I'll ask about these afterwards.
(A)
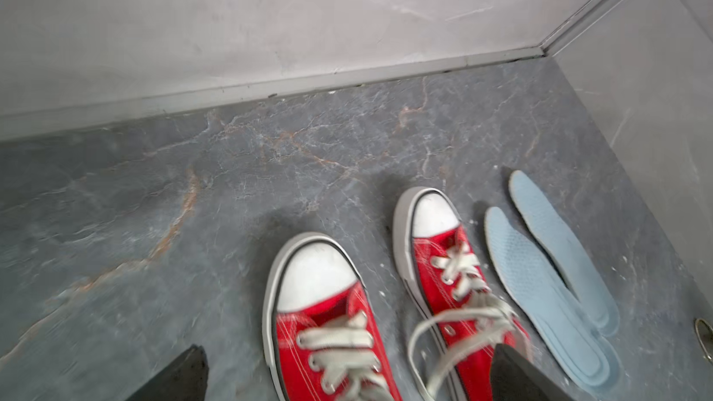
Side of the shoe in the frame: right.
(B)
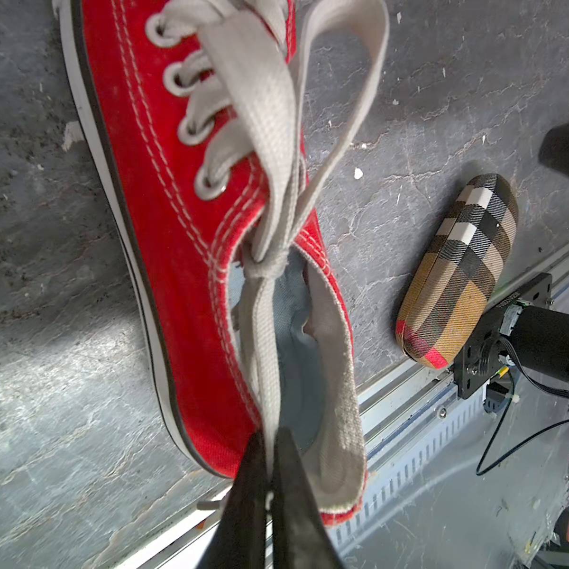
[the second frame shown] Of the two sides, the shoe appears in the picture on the left.
